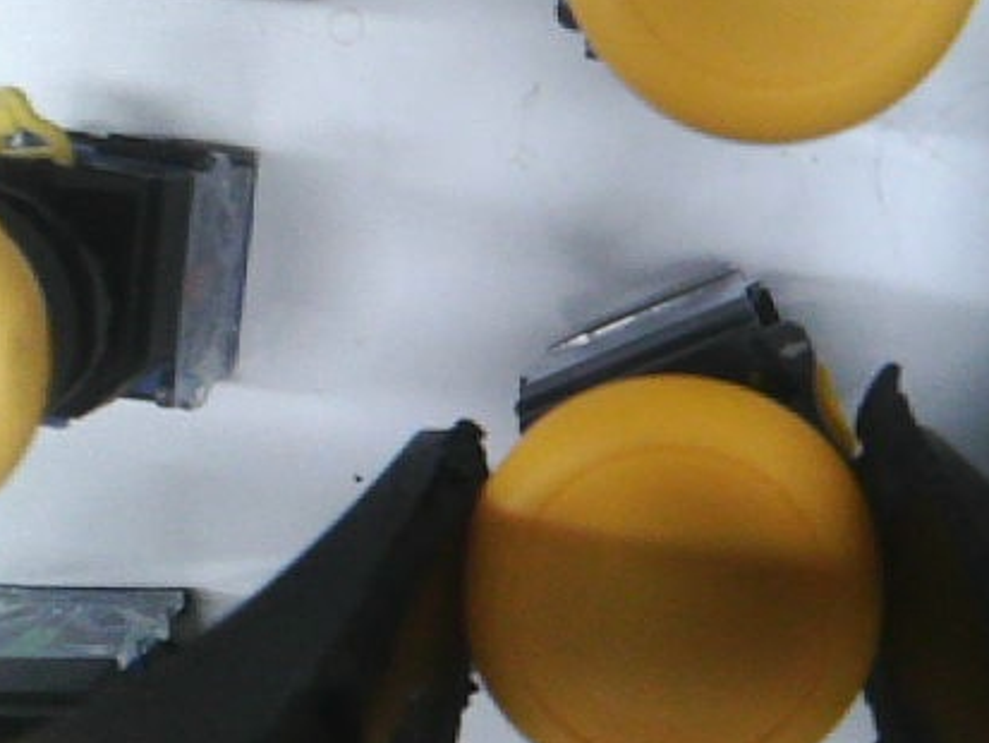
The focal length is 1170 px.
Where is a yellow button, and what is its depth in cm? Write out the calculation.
Pixel: (676, 590)
Opposite edges: (468, 588), (877, 588)
Apparent size = 877 - 468 = 409 px
Actual size ≈ 3.8 cm
Distance = focal length · actual size / apparent size = 1170 · 3.8 / 409 = 10.9 cm
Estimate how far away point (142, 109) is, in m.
0.180
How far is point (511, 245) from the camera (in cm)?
18.3
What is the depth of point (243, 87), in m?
0.180
